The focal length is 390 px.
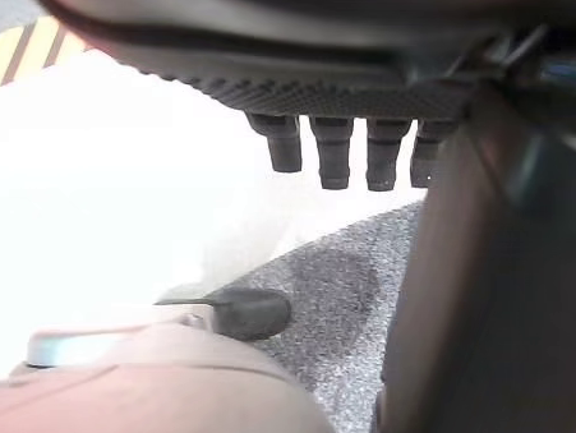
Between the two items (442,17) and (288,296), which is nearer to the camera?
(442,17)

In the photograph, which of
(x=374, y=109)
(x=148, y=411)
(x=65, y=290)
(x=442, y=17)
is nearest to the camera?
(x=442, y=17)

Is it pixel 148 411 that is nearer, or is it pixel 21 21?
pixel 148 411

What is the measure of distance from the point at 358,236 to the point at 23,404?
1.783ft

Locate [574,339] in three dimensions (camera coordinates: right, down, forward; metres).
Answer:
(0.045, 0.020, 0.055)

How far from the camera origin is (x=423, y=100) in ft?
0.223

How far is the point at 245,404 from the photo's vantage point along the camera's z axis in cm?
12.6

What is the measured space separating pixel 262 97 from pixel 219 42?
1.7cm

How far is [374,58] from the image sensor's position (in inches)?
2.38

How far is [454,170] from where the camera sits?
6.8cm

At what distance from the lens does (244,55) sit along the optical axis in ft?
0.212

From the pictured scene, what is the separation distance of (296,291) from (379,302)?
135 mm

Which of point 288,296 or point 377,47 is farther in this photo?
point 288,296

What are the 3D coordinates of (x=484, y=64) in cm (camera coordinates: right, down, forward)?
(3.1, -2.4, 5.7)

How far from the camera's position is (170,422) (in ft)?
0.355

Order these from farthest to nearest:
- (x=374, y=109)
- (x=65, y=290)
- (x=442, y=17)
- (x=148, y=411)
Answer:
(x=65, y=290), (x=148, y=411), (x=374, y=109), (x=442, y=17)

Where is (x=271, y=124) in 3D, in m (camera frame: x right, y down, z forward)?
(-0.005, -0.028, 0.122)

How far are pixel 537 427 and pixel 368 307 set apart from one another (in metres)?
0.566

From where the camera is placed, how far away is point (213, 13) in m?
0.059

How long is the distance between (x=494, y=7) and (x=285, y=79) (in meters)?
0.036

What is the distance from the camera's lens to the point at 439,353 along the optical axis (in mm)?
66

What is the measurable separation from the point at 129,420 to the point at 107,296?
21.15 inches

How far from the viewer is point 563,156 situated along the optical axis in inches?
1.84
